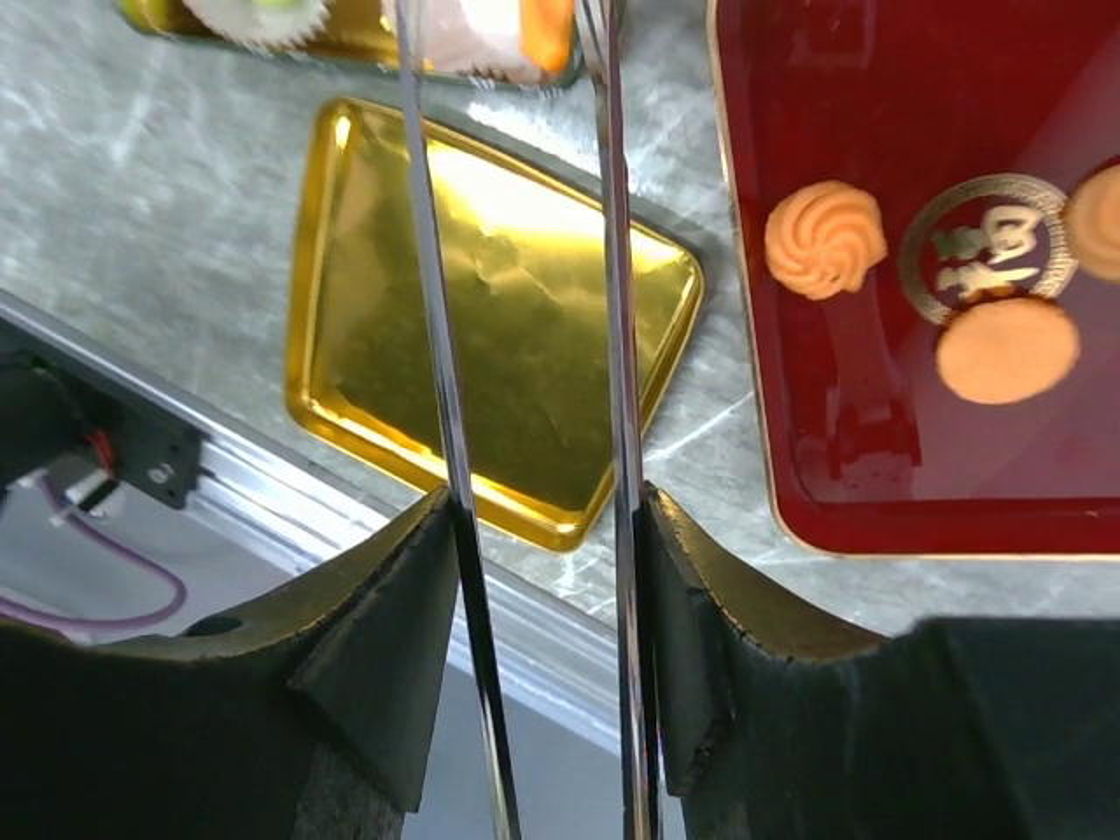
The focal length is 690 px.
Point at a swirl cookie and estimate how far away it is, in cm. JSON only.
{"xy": [826, 237], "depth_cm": 24.1}
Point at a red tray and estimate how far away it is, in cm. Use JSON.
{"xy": [958, 109], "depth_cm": 22.1}
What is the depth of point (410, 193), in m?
0.294
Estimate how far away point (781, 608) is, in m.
0.082
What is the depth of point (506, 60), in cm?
22.2
